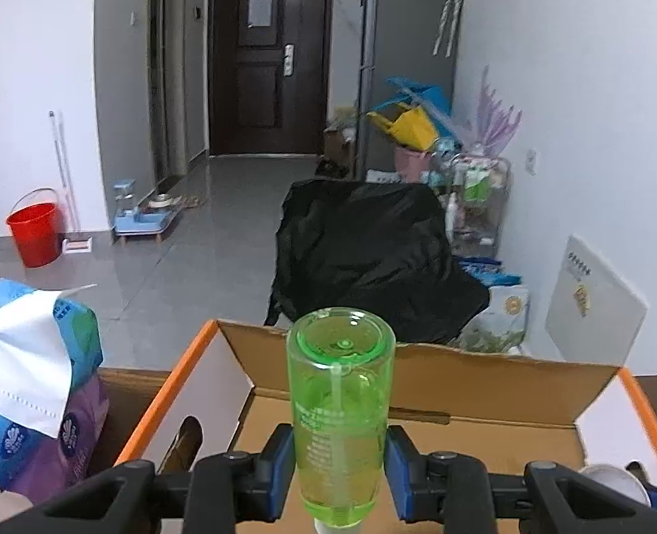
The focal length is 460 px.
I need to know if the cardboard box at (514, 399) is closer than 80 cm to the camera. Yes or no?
yes
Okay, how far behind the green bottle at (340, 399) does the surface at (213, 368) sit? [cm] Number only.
20.4
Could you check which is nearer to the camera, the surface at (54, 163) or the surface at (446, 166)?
surface at (446, 166)
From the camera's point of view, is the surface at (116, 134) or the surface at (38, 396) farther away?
surface at (116, 134)
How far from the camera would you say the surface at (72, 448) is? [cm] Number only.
25.9
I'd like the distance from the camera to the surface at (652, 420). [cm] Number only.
24.3
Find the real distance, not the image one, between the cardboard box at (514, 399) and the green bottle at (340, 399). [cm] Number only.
26.5
